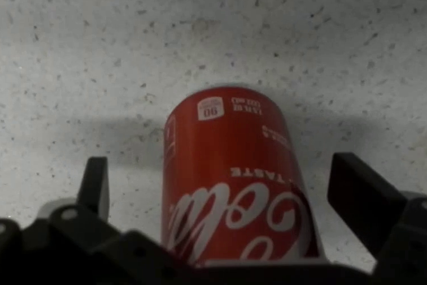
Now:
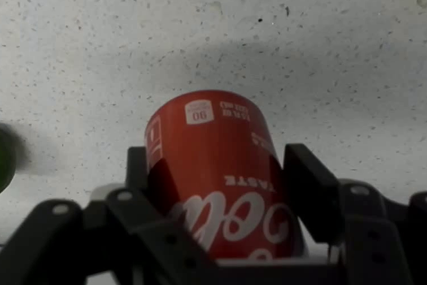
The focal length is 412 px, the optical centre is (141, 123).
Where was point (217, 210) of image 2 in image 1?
moved
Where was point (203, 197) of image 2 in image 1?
moved
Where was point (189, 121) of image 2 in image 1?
moved
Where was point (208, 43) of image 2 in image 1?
hidden
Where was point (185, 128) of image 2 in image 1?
moved
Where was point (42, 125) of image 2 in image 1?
hidden
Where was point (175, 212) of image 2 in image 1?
moved
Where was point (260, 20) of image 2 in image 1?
hidden
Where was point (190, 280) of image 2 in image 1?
on the gripper
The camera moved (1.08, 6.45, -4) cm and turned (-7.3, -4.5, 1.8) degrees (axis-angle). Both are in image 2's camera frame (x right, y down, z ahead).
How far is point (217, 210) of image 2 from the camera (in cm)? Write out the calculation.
Match in image 1: it moved, so can't triangulate
Estimated depth ≈ 13.4 cm
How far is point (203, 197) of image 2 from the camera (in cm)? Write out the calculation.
Match in image 1: it moved, so can't triangulate
Estimated depth ≈ 13.7 cm
